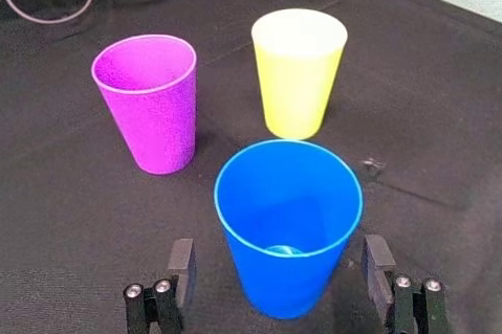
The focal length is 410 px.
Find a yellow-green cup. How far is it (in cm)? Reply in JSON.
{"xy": [298, 42], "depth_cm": 27.7}
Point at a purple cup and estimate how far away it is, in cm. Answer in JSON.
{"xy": [145, 73], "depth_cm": 29.0}
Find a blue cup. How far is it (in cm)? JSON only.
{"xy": [288, 197], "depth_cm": 22.3}
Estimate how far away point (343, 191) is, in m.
0.194
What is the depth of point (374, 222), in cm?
26.2
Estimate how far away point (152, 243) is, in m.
0.253
